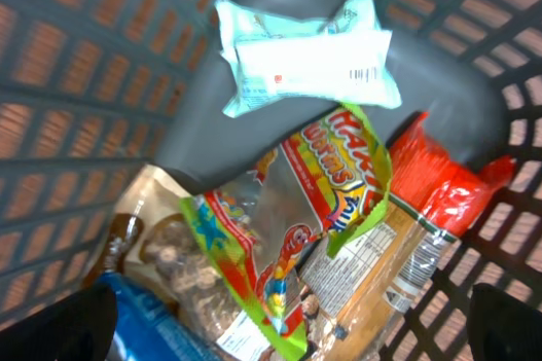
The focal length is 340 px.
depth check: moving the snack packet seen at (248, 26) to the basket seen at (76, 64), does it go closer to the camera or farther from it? closer
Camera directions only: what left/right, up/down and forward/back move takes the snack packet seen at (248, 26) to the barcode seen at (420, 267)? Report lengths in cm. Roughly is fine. right by 12cm, down by 16cm and forward by 0cm
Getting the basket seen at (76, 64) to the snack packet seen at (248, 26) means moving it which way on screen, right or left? right
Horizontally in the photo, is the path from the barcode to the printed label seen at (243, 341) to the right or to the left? left
